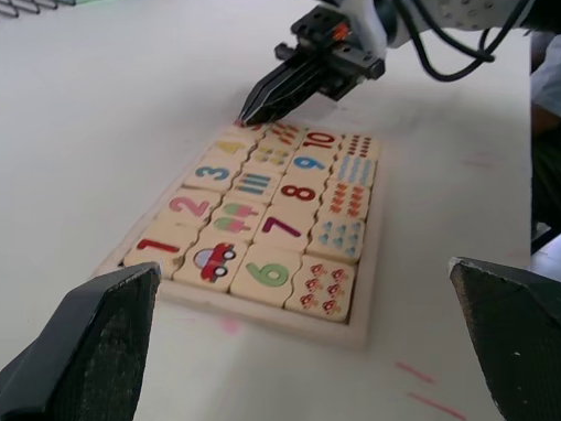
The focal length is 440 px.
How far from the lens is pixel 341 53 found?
31.4 centimetres

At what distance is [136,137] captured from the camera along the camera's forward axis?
0.31 meters

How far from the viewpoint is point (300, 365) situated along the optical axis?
0.17 m

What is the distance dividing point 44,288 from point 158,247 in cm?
5.4

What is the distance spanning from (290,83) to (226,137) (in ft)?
0.20

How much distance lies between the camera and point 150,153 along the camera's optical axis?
0.29 m

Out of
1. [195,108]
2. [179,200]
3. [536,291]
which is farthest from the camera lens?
[195,108]

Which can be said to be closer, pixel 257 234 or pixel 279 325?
pixel 279 325

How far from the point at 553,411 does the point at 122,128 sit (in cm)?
31.3

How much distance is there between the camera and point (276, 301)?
0.20 meters

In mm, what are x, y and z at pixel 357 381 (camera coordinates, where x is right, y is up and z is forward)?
(31, -68, 171)

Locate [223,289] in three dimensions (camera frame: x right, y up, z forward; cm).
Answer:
(-2.7, -3.6, 19.8)

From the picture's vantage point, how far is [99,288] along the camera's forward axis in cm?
7.1

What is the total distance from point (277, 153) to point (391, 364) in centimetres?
16.9

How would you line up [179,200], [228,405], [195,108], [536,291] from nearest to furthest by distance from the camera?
1. [536,291]
2. [228,405]
3. [179,200]
4. [195,108]

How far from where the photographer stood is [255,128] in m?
0.33

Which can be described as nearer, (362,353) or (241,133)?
(362,353)

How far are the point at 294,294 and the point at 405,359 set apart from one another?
0.180 feet

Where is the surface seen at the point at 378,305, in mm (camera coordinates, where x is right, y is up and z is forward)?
(46, -45, 204)

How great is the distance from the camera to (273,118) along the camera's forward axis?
0.34 m

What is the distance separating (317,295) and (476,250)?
0.10m

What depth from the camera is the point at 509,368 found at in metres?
0.08

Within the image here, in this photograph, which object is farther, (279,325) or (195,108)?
(195,108)
